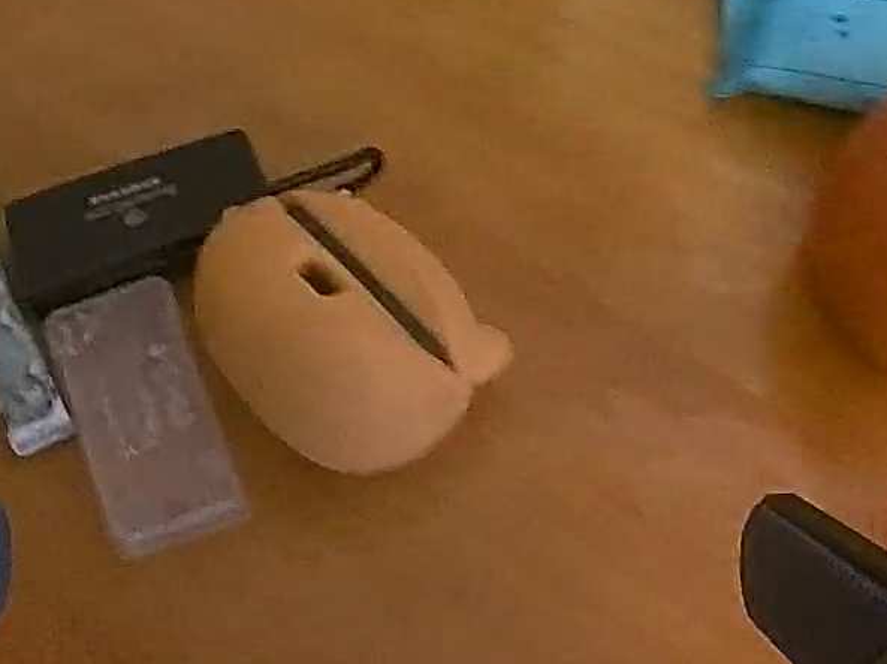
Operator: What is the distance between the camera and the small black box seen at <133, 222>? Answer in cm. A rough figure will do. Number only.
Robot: 28
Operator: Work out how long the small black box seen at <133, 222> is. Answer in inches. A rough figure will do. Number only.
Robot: 3
